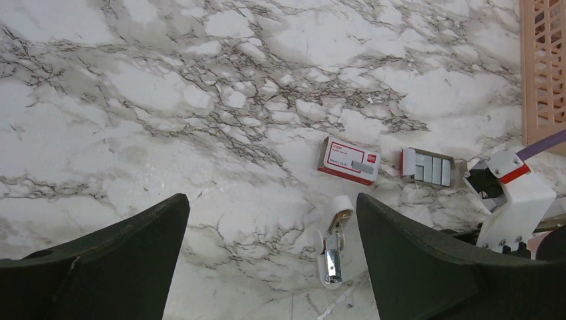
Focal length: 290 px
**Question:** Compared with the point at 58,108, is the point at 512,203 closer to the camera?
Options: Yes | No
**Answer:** Yes

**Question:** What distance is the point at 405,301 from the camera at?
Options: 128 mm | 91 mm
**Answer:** 91 mm

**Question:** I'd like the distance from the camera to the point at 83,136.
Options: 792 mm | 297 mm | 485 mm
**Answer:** 297 mm

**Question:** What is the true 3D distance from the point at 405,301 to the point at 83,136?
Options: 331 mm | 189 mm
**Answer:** 331 mm

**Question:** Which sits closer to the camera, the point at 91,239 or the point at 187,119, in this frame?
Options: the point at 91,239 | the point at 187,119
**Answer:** the point at 91,239

